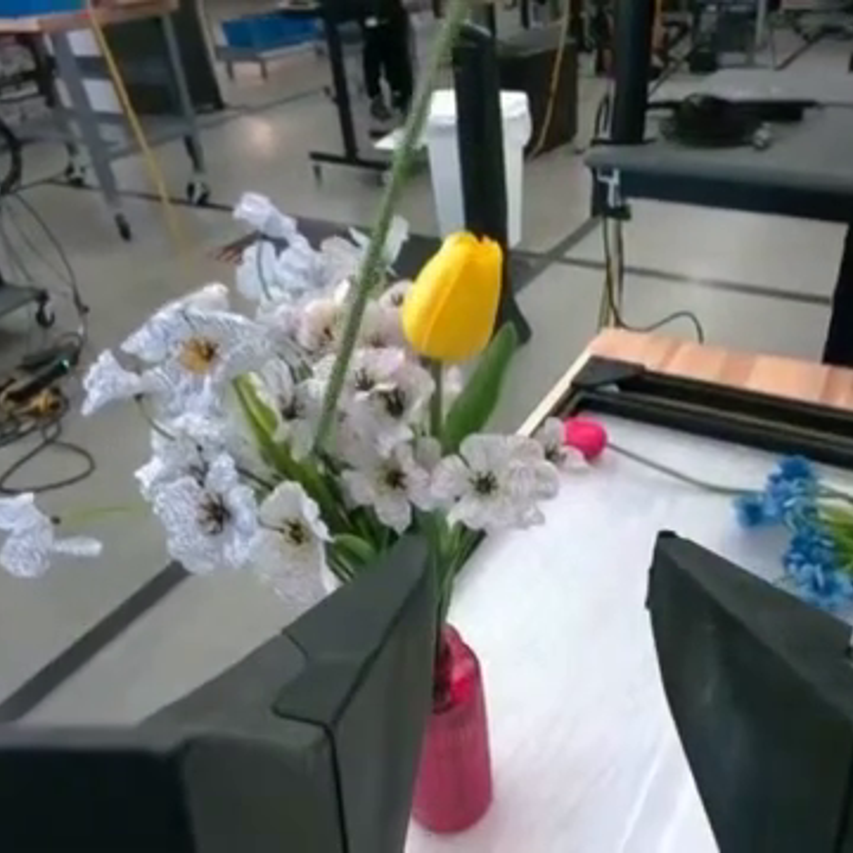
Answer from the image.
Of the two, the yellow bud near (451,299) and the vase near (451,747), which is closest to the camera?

The yellow bud.

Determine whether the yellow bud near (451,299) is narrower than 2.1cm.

No.

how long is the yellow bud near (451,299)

2in.

